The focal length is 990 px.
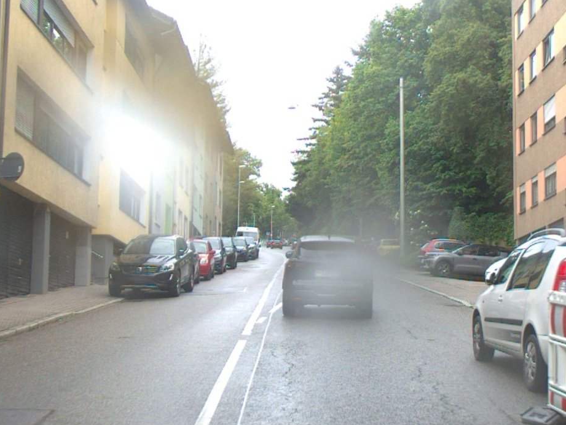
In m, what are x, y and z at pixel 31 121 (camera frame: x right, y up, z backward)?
(-6.26, 2.16, -25.01)

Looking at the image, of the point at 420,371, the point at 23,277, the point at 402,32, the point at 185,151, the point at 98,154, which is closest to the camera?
the point at 420,371

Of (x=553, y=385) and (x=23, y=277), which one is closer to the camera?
(x=553, y=385)

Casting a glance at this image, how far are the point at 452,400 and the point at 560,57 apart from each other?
3255 cm

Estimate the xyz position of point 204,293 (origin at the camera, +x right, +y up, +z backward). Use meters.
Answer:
(-2.26, -2.22, -28.79)

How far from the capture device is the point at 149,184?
4270 cm

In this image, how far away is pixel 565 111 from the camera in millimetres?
38989

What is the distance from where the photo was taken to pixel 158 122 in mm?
45650

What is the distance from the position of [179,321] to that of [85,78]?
14699 millimetres

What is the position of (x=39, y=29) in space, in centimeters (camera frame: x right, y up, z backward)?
(-599, 427, -2472)

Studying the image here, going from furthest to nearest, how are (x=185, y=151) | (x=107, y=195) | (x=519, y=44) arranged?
(x=185, y=151), (x=519, y=44), (x=107, y=195)

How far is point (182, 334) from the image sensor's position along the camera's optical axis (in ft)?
52.0

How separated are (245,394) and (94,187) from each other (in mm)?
22280

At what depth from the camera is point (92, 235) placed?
105 ft

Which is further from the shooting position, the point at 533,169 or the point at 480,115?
the point at 480,115

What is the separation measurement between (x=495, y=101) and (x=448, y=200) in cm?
603

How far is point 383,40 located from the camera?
74.7 m

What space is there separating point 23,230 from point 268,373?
50.5 feet

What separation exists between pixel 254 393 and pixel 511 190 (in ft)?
153

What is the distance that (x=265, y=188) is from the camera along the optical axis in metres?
19.1

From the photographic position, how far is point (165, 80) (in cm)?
4801

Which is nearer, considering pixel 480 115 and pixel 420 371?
pixel 420 371

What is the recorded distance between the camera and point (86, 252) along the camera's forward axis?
31483 mm
